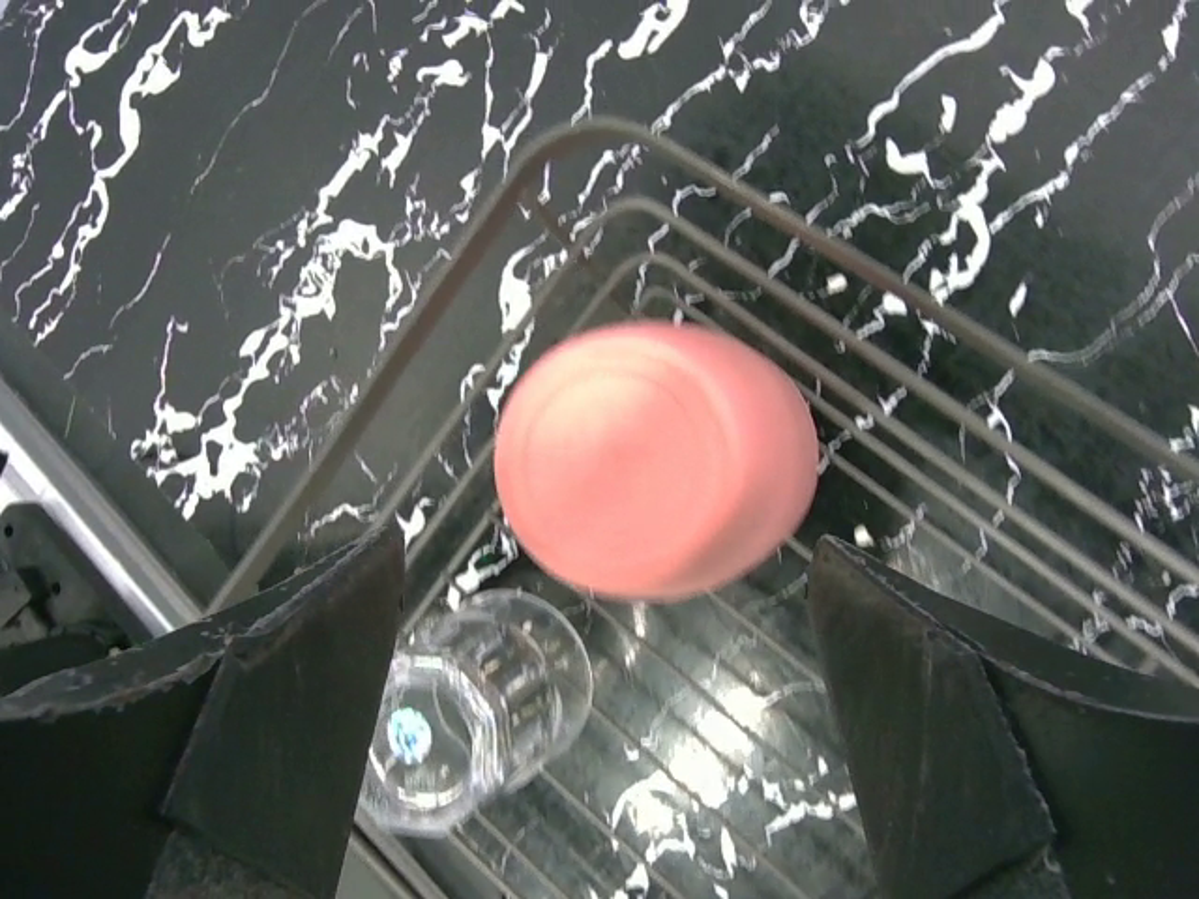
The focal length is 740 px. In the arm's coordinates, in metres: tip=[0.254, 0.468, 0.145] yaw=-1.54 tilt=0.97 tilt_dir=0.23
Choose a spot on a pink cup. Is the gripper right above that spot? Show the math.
Pink cup: pixel (660, 450)
Spot straight below the gripper: (598, 553)
Offset right in the image ≈ 0.015 m
Offset up in the image ≈ 0.020 m
Image right, in the arm's axes = (cos(yaw), sin(yaw)) = (cos(-1.54), sin(-1.54)) = (0.031, -1.000)
Image up, in the arm's axes = (-sin(yaw), cos(yaw)) = (1.000, 0.031)
Move = offset right · image right + offset up · image up = 0.015 · (0.031, -1.000) + 0.020 · (1.000, 0.031) = (0.020, -0.014) m
New position = tip + move = (0.254, 0.468) + (0.020, -0.014) = (0.274, 0.454) m
Distance to move = √(0.020² + (-0.014)²) = 0.024 m
Lined up (within 0.02 m)? 0.024 ≥ 0.02, so no
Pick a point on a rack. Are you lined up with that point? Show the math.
Rack: pixel (701, 785)
Spot straight below the gripper: (598, 553)
Offset right in the image ≈ 0.000 m
Offset up in the image ≈ -0.094 m
Image right, in the arm's axes = (cos(yaw), sin(yaw)) = (cos(-1.54), sin(-1.54)) = (0.031, -1.000)
Image up, in the arm's axes = (-sin(yaw), cos(yaw)) = (1.000, 0.031)
Move = offset right · image right + offset up · image up = 0.000 · (0.031, -1.000) + (-0.094) · (1.000, 0.031) = (-0.094, -0.003) m
New position = tip + move = (0.254, 0.468) + (-0.094, -0.003) = (0.160, 0.465) m
Distance to move = √((-0.094)² + (-0.003)²) = 0.094 m
Lined up (within 0.02 m)? 0.094 ≥ 0.02, so no
